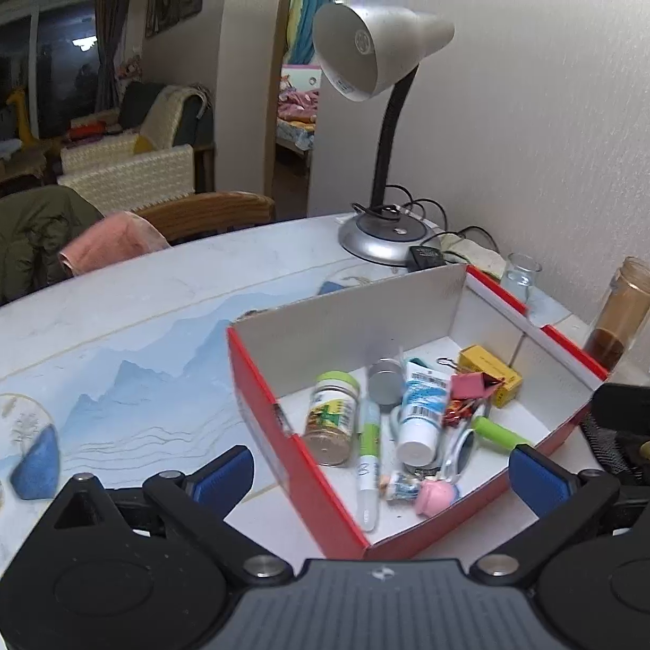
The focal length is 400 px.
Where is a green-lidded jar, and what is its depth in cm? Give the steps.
Location: (333, 417)
Opposite edges: (307, 414), (355, 421)
Span in the image = sqrt((355 - 307)^2 + (421 - 414)^2) = 49 px
Physical span ≈ 4.2 cm
Distance = focal length * physical span / span in the image = 400 * 4.2 / 49 = 34.3 cm
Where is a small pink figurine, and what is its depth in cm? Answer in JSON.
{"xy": [437, 497], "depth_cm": 30.5}
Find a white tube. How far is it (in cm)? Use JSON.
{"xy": [421, 409], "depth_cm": 35.5}
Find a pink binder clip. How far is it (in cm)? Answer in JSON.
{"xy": [469, 385], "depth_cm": 39.0}
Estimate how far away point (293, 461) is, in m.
0.258
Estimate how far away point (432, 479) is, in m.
0.338
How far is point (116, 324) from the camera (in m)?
0.438
